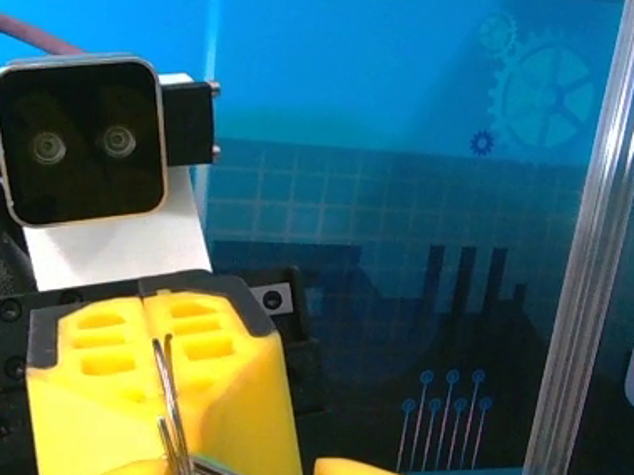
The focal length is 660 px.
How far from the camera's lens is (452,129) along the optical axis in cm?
78.1

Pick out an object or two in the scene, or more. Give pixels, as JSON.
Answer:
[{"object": "keyring", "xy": [169, 387]}]

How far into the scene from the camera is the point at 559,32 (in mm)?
796

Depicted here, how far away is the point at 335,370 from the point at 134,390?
0.708 metres

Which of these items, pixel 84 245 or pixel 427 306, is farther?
pixel 427 306

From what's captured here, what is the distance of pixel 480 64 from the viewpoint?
0.773 meters

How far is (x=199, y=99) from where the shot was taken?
18.1 centimetres

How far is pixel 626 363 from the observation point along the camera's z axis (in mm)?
836

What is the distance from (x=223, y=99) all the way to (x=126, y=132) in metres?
0.531

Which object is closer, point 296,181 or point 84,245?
point 84,245

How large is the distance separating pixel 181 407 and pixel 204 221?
2.009 feet

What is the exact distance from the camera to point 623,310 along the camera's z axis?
0.847 metres

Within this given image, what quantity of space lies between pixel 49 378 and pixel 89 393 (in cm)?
1.1

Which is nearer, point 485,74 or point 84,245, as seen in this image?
point 84,245

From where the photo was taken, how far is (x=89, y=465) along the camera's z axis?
0.107 m

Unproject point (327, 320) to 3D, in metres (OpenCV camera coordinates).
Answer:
(0.010, 0.098, 0.785)

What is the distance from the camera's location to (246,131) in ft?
2.295

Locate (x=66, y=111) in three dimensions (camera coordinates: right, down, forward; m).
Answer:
(-0.063, -0.032, 0.159)
